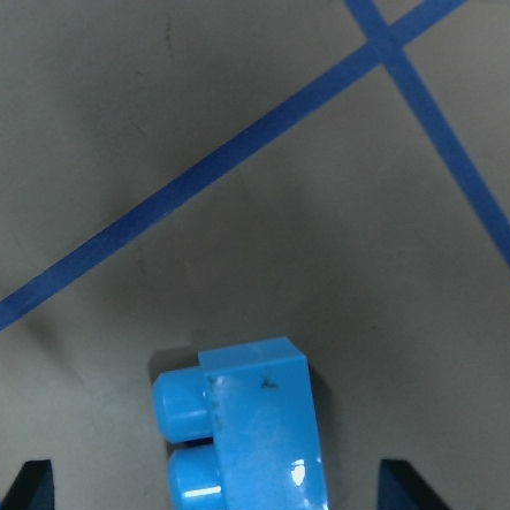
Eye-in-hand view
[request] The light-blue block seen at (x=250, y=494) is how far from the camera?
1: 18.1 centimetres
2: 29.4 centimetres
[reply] 1: 18.1 centimetres
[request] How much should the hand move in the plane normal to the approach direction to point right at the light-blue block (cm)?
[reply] Right by 1.2 centimetres; down by 1.8 centimetres
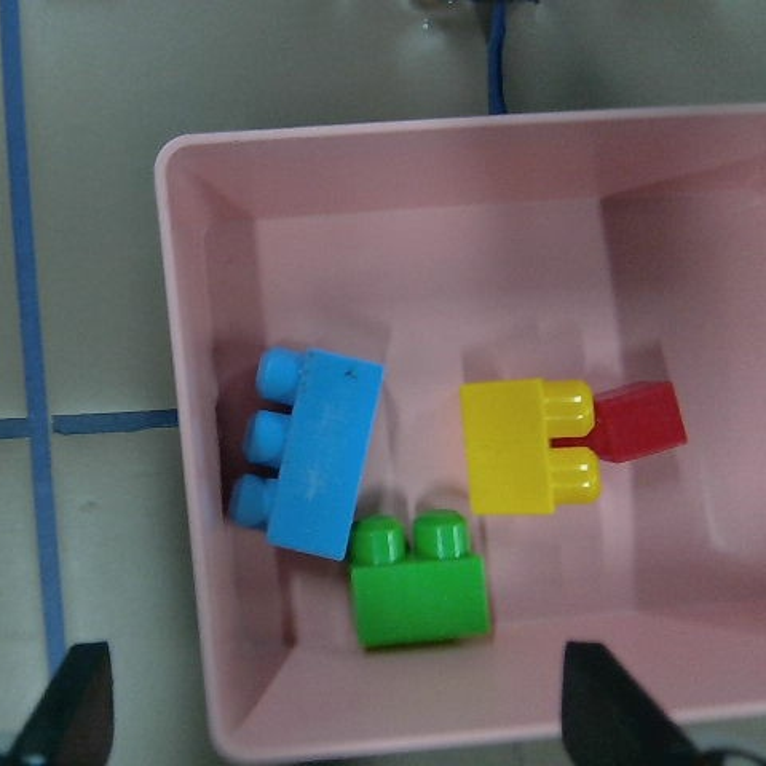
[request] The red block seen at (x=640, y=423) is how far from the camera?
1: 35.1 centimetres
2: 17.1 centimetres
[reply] 1: 35.1 centimetres
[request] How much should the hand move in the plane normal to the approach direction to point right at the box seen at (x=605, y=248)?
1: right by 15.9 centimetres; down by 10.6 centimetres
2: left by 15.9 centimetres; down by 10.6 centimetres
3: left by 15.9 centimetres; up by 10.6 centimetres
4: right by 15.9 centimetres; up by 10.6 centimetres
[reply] 4: right by 15.9 centimetres; up by 10.6 centimetres
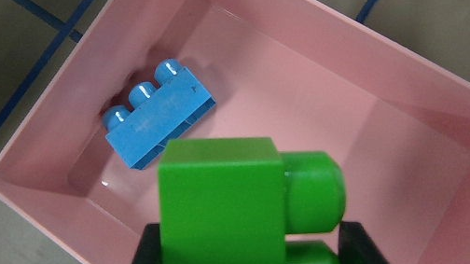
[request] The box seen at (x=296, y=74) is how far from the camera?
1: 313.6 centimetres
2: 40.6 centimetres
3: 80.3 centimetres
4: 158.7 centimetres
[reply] 2: 40.6 centimetres
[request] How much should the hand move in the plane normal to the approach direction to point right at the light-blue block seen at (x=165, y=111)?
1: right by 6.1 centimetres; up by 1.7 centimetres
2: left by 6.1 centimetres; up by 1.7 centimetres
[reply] 2: left by 6.1 centimetres; up by 1.7 centimetres
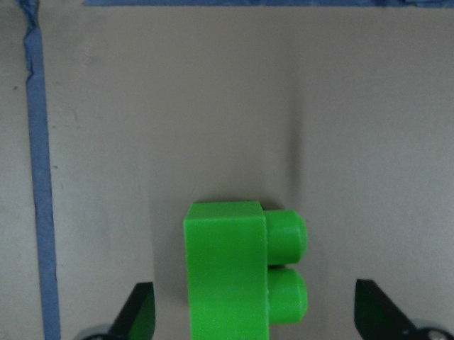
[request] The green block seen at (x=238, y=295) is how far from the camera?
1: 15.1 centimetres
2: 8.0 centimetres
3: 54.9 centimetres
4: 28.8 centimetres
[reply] 1: 15.1 centimetres
